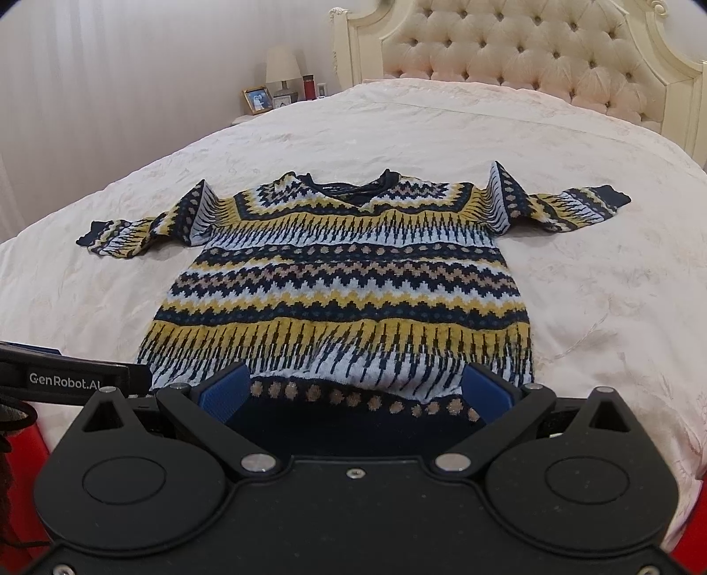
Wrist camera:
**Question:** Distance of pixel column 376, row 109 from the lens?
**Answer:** The depth is 96.5 cm.

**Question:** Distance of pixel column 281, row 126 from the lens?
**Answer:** The depth is 86.3 cm.

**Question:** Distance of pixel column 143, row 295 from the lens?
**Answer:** The depth is 34.4 cm.

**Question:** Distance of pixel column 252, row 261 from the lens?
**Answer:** The depth is 36.9 cm.

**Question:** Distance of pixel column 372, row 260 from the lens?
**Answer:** The depth is 36.5 cm.

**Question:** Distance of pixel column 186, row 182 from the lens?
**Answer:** The depth is 60.8 cm.

